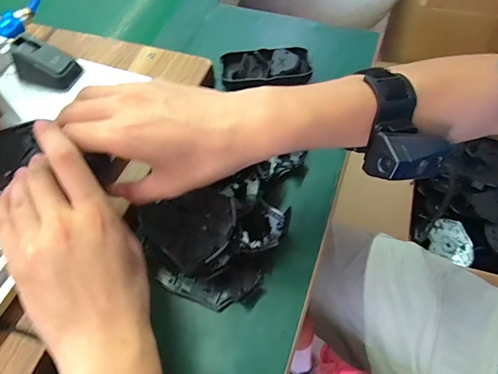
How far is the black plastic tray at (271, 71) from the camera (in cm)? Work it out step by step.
Endpoints: (221, 75), (312, 66)
Physical span ≈ 11.2 cm
Span in the image = √((312 − 221)² + (75 − 66)²) = 91 px
Focal length ≈ 380 px
Distance = focal length × physical span ÷ span in the image = 380 × 11.2 ÷ 91 = 46.8 cm
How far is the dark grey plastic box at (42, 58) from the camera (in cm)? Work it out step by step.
Endpoints: (10, 47), (78, 78)
Physical span ≈ 8.1 cm
Span in the image = √((78 − 10)² + (78 − 47)²) = 75 px
Distance = focal length × physical span ÷ span in the image = 380 × 8.1 ÷ 75 = 41.0 cm
